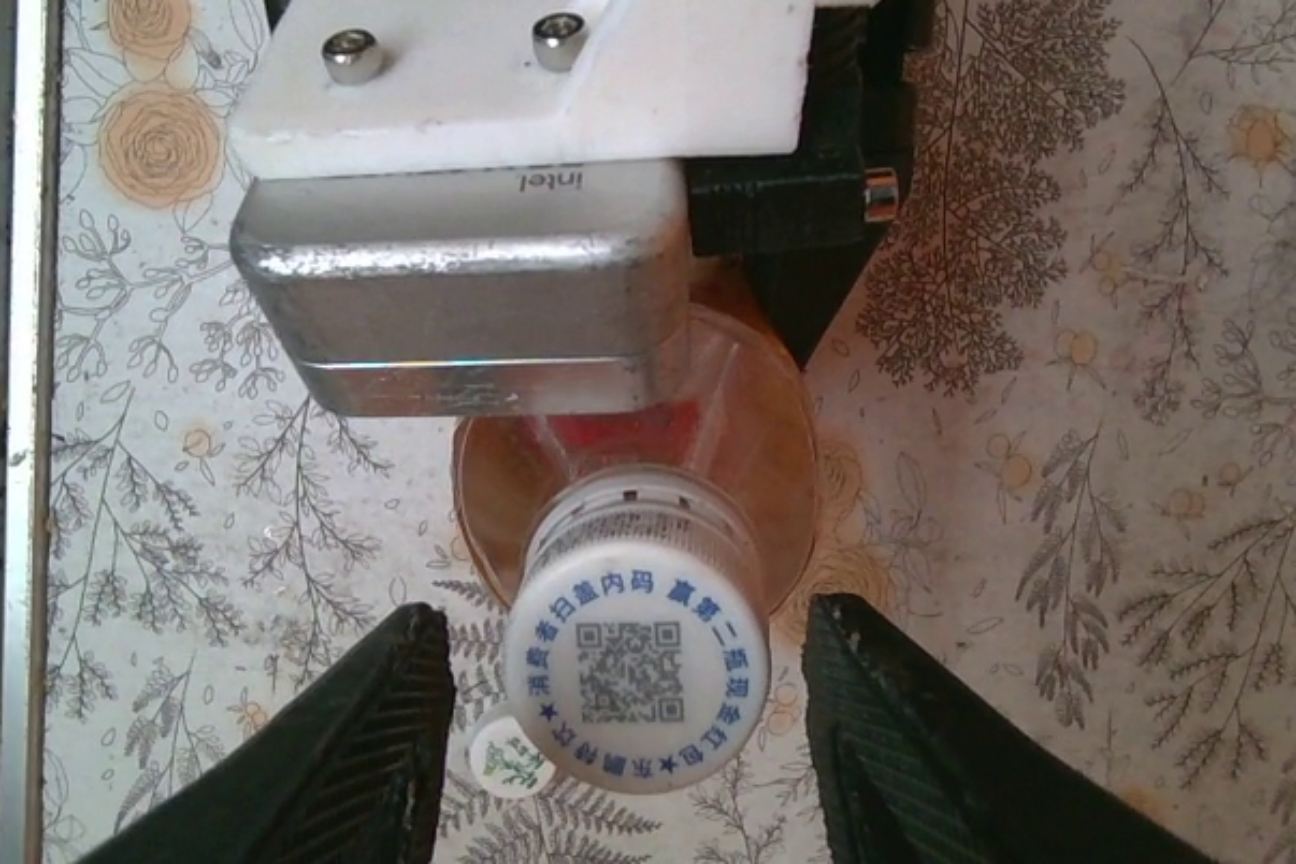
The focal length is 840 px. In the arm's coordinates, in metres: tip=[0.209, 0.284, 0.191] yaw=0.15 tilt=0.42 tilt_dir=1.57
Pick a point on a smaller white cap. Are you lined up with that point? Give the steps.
Smaller white cap: at (510, 768)
Where the gripper would land: (629, 636)
Error right in the picture: about -0.028 m
Error up in the picture: about -0.119 m
Picture right, in the arm's axes = (cos(yaw), sin(yaw)) = (cos(0.15), sin(0.15)) = (0.989, 0.149)
Picture up, in the arm's axes = (-sin(yaw), cos(yaw)) = (-0.149, 0.989)
Move = error right * picture right + error up * picture up = -0.028 * (0.989, 0.149) + (-0.119) * (-0.149, 0.989) = (-0.010, -0.122) m
Goal = tip + move = (0.209, 0.284) + (-0.010, -0.122) = (0.199, 0.162) m
Distance to move = sqrt((-0.010)^2 + (-0.122)^2) = 0.122 m
Lined up (within 0.02 m)? 0.122 >= 0.02, so no
